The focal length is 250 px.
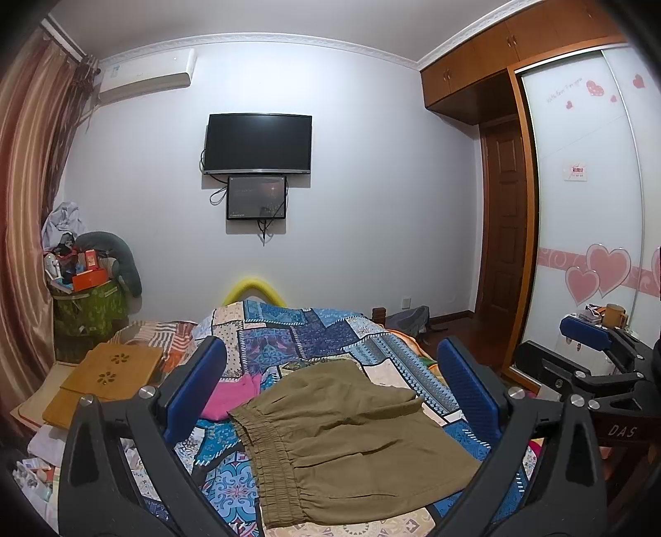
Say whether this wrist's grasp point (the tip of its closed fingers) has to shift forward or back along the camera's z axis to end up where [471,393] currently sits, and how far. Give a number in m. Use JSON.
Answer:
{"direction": "back", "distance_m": 0.048}

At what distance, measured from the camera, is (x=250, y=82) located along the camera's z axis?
1464mm

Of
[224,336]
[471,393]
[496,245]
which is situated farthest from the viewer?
[496,245]

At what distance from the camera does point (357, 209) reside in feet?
6.131

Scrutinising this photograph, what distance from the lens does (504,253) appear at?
76.57 inches

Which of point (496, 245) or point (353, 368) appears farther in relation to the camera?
point (496, 245)

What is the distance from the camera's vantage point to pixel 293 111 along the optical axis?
1605 millimetres

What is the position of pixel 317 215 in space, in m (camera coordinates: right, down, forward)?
(-0.105, -0.360, 1.788)

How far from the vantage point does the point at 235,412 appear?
44.3 centimetres

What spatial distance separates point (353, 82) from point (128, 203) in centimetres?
197.3

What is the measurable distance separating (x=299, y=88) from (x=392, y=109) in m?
0.800

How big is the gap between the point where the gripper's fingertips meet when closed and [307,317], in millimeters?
931

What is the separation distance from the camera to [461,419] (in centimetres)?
43.9

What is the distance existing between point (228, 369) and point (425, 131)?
2294 millimetres

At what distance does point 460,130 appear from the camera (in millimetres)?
2065

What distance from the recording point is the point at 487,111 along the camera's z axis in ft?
5.478

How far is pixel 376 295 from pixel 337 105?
1.561 meters

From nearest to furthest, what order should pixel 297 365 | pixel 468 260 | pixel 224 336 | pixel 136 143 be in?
pixel 297 365 → pixel 224 336 → pixel 136 143 → pixel 468 260

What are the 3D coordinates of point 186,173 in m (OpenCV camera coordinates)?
(-1.003, -0.636, 1.464)

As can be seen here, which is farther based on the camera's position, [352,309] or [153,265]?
[352,309]

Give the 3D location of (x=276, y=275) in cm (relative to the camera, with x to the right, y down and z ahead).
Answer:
(-39.6, 6.7, 176.8)

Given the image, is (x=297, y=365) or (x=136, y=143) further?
(x=136, y=143)

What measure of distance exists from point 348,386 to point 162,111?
6.793 ft

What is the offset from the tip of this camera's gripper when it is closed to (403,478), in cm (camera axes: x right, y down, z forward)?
(10.6, 28.1, 13.7)

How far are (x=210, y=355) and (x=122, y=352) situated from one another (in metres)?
0.980

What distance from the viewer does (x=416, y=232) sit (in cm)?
205.9

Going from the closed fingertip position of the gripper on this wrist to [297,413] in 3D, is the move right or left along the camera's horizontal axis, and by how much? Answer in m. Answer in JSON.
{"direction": "left", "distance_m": 0.066}
